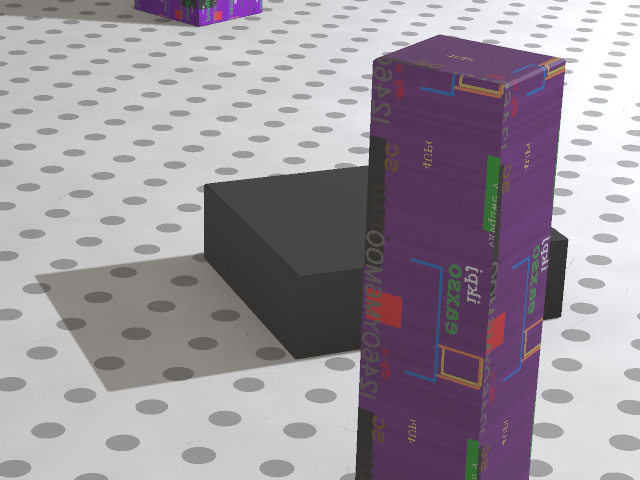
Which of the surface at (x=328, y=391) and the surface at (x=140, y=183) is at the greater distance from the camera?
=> From the camera's viewpoint, the farther of the surface at (x=328, y=391) and the surface at (x=140, y=183) is the surface at (x=140, y=183).
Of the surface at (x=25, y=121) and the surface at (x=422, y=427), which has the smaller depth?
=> Of the surface at (x=25, y=121) and the surface at (x=422, y=427), the shallower in depth is the surface at (x=422, y=427).
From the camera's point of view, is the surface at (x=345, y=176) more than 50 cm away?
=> Yes
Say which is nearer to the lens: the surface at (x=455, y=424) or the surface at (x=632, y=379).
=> Measured from the camera, the closer of the surface at (x=455, y=424) and the surface at (x=632, y=379) is the surface at (x=455, y=424).
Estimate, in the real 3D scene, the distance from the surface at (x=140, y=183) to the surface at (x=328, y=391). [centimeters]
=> Measured in 3D, the distance from the surface at (x=140, y=183) to the surface at (x=328, y=391) is 26.9 cm.
